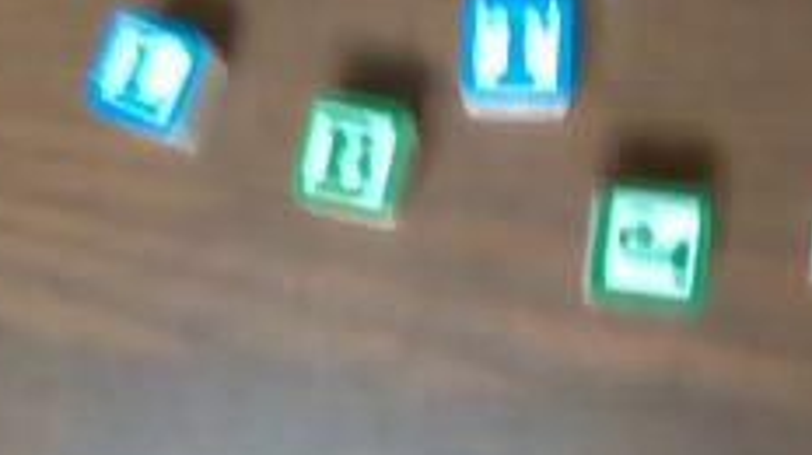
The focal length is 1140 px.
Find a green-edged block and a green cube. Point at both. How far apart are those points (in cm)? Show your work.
Green-edged block: at (652, 218), depth ≈ 30.8 cm
Green cube: at (358, 145), depth ≈ 32.6 cm
Offset in the image plane ≈ 8.1 cm
Depth offset = 32.6 - 30.8 = 1.8 cm
Total distance = sqrt(offset in the image plane^2 + depth offset^2) = sqrt(8.1^2 + 1.8^2) = 8.3 cm
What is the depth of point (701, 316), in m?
0.332
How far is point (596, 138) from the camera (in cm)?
34.1
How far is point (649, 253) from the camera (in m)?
0.308
